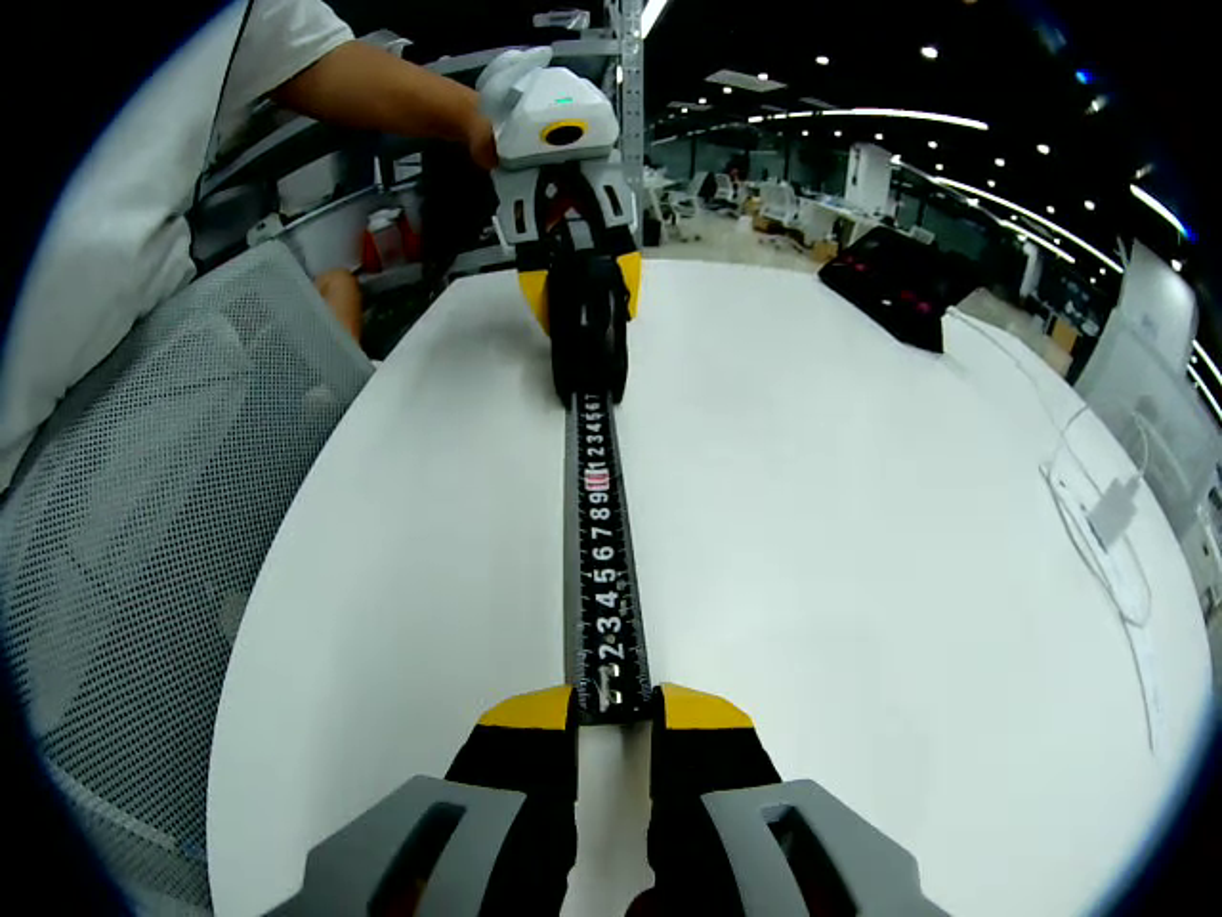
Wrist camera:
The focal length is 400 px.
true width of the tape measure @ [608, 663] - 25 mm
